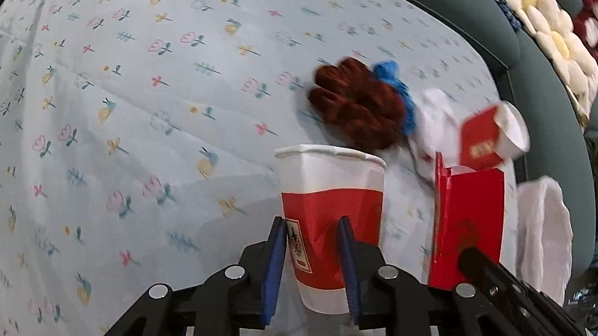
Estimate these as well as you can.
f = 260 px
Next: overall length of the dark red scrunchie.
(1) 15.1 cm
(2) 8.7 cm
(3) 5.0 cm
2

How far off is the dark red scrunchie from whoever took this picture?
(1) 19.9 cm
(2) 28.5 cm
1

